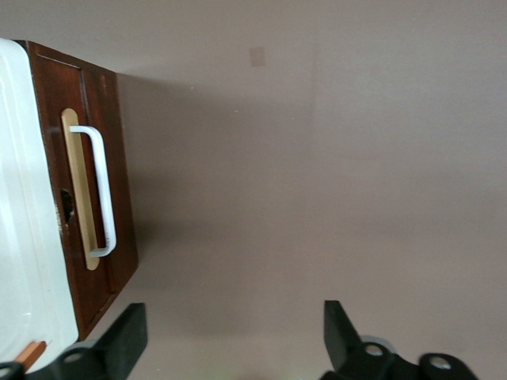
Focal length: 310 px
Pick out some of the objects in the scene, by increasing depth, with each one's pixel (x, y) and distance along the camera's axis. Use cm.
1. white plastic tray: [36, 304]; 30.7 cm
2. brown wooden cabinet: [61, 81]; 35.4 cm

